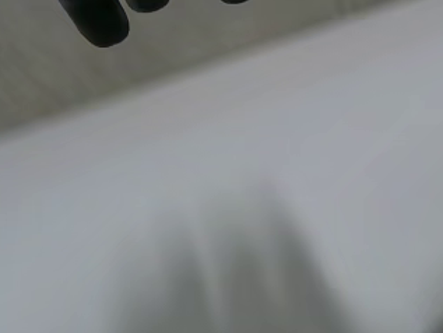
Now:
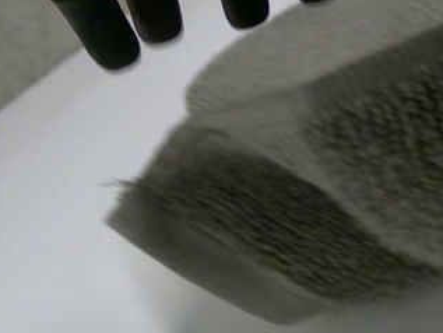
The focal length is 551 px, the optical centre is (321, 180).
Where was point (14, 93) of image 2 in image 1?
[105, 77]
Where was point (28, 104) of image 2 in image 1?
[113, 96]
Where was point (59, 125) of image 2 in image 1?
[130, 135]
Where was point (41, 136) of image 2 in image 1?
[108, 140]
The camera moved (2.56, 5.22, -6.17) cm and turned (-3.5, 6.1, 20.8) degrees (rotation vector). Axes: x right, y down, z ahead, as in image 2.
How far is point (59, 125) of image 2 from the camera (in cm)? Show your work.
Match in image 1: (130, 135)
Lens distortion: small
Without the rotation = (130, 135) rotated by (3.5, -6.1, -20.8) degrees = (52, 184)
Shift in y = 184 - 125 = 59 px
Pixels from centre = 184 - 180 = 4 px
Depth = (focal length * move down - pixels from centre * move ahead) / shift = (551 * 5.22 - 4 * (-6.17)) / 59 = (2876.22 - (-24.68)) / 59 = 2900.9 / 59 = 49.2 cm
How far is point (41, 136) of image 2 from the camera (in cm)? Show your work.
Match in image 1: (108, 140)
Lens distortion: small
Without the rotation = (108, 140) rotated by (3.5, -6.1, -20.8) degrees = (32, 197)
Shift in y = 197 - 136 = 61 px
Pixels from centre = 197 - 180 = 17 px
Depth = (focal length * move down - pixels from centre * move ahead) / shift = (551 * 5.22 - 17 * (-6.17)) / 61 = (2876.22 - (-104.89)) / 61 = 2981.11 / 61 = 48.9 cm
